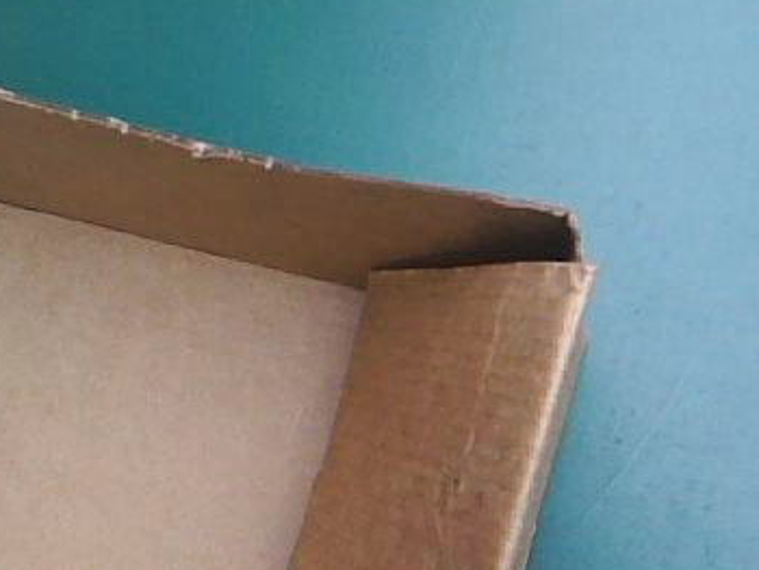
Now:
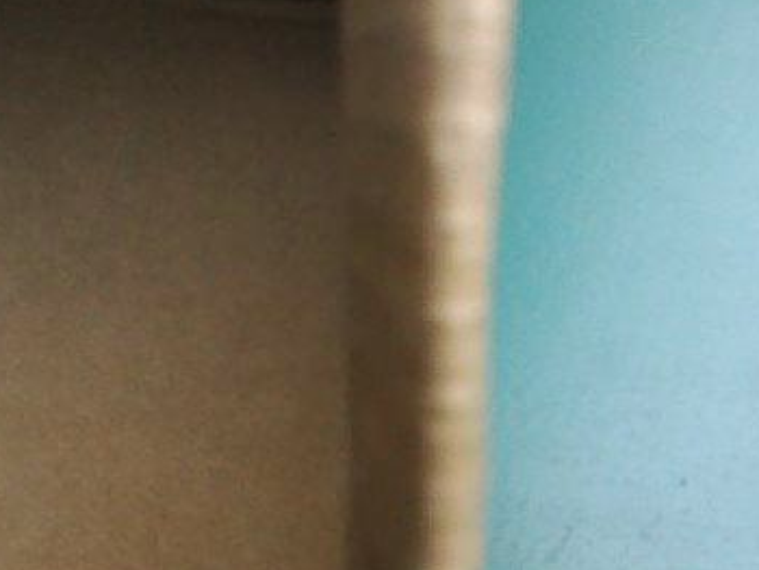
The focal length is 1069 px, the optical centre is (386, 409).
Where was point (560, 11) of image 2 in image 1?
out of view
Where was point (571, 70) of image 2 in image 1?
out of view
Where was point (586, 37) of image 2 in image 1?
out of view
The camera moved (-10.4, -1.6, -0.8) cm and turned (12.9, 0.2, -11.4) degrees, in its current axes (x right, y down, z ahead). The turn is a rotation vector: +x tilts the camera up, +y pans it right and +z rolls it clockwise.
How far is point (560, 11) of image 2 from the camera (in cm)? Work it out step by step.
Match in image 1: out of view, so can't triangulate
Depth by eye: about 42.9 cm
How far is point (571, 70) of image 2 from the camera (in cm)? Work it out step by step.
Match in image 1: out of view, so can't triangulate
Depth by eye: about 41.8 cm
